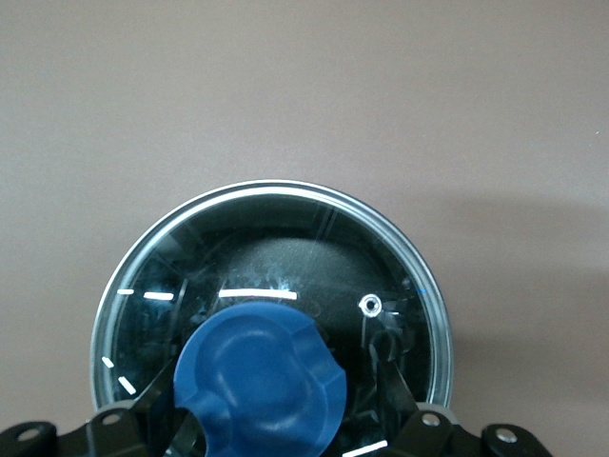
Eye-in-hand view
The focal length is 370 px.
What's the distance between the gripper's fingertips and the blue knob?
1.3 in
